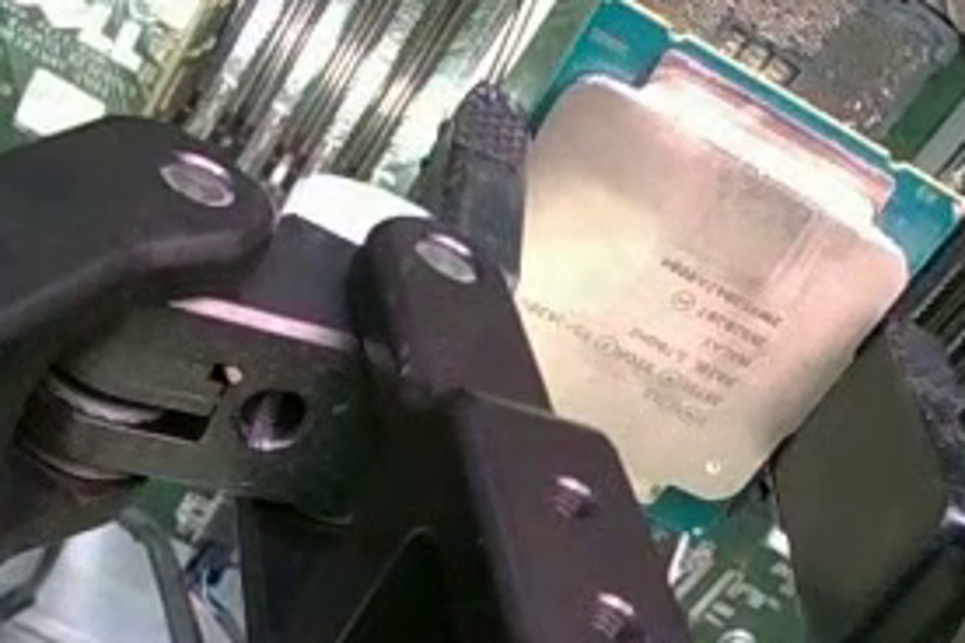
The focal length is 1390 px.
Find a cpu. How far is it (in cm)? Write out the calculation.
Location: (701, 284)
Edge pixels: (525, 176), (843, 366)
Size in pixels = √((843 − 525)² + (366 − 176)²) = 370 px
Real size ≈ 4.1 cm
Depth = focal length × real size / size in pixels = 1390 × 4.1 / 370 = 15.4 cm
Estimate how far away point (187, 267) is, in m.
0.10
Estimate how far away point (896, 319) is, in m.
0.15
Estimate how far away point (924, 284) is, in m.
0.25
